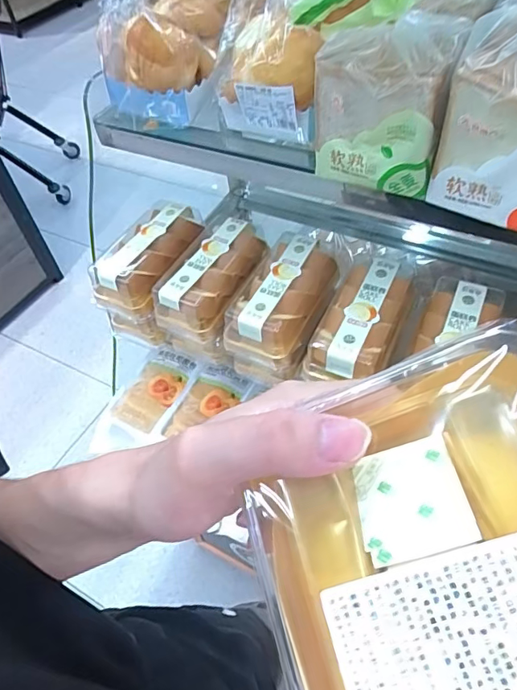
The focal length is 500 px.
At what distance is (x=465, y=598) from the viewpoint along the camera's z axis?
14.8cm

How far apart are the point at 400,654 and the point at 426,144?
0.444m

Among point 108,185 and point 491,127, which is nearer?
point 491,127

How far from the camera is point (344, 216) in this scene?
1012 millimetres

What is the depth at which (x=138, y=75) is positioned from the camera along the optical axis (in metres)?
0.604

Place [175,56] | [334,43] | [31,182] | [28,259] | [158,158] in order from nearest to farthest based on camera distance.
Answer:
[334,43]
[175,56]
[158,158]
[28,259]
[31,182]

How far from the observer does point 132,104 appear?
0.644 meters

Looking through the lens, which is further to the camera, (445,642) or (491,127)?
(491,127)

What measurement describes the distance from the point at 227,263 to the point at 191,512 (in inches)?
22.70

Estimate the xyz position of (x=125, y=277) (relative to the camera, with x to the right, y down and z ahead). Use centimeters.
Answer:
(-19.1, -9.8, 72.3)

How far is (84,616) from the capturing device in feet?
1.006

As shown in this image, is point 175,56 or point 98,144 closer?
point 175,56

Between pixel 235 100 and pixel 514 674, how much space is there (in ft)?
1.920

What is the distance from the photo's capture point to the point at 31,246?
2.031 metres

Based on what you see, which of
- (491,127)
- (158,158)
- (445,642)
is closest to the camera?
(445,642)

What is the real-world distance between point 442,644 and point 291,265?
599mm

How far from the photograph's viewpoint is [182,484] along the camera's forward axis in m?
0.179

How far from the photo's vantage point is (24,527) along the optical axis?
0.887ft

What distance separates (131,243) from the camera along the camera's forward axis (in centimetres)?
77.2

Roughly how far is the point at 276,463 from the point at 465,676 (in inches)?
3.16

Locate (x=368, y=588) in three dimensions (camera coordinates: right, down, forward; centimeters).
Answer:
(3.5, 7.7, 15.8)

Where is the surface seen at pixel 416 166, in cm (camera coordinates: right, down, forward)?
(15.2, -17.3, 48.5)

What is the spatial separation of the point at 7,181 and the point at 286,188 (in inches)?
53.27
